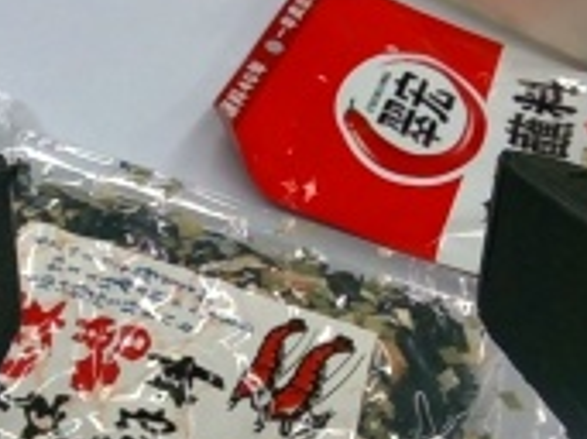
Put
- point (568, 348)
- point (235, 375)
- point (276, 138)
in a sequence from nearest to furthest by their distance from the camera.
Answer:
point (568, 348), point (235, 375), point (276, 138)

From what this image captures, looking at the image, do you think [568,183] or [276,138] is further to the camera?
[276,138]

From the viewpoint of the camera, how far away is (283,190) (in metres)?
0.284

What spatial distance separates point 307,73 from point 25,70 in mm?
122

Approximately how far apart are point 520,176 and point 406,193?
0.640 feet

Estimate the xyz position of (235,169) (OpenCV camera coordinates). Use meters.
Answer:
(-0.024, -0.019, 0.294)

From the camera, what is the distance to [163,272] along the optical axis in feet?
0.784

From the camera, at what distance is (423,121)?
0.328 metres

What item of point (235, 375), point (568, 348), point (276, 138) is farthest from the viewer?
point (276, 138)

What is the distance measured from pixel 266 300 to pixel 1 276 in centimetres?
15.0

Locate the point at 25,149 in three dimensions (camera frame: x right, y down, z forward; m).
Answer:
(-0.100, -0.026, 0.269)

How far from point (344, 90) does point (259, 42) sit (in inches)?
1.68

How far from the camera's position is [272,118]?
30.6 cm

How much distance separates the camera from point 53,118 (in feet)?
0.970

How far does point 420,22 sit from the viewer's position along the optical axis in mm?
375

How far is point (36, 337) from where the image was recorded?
0.701 ft

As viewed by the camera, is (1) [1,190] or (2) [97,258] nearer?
(1) [1,190]

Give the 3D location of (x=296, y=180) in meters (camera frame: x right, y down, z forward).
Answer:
(0.000, -0.015, 0.289)

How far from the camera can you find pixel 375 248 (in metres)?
0.268

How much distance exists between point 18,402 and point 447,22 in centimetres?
27.9

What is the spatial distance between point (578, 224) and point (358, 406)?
14.2 cm

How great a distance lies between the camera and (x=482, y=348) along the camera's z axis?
248 millimetres

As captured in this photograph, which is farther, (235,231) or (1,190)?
(235,231)
